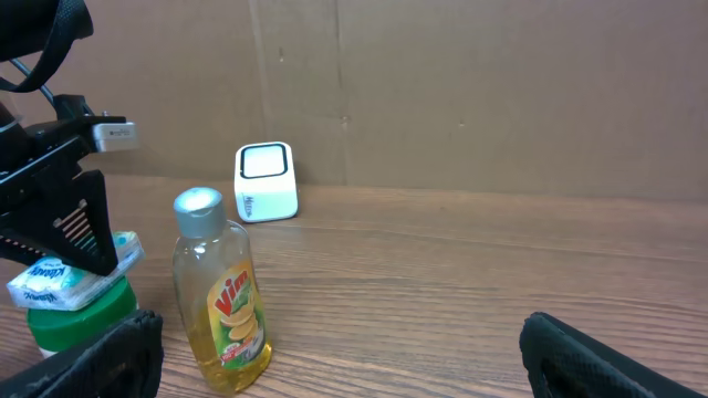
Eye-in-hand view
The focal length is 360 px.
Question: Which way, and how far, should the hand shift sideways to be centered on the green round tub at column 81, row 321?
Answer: Probably 19.4 centimeters left.

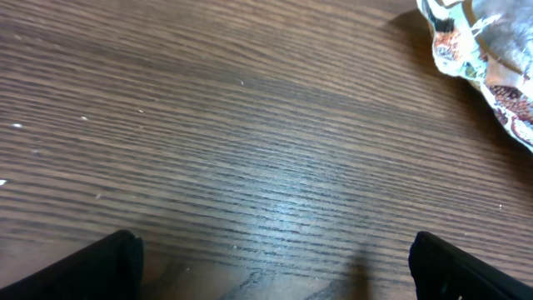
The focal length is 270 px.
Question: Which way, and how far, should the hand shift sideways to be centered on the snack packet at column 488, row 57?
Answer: Probably 12.8 centimeters right.

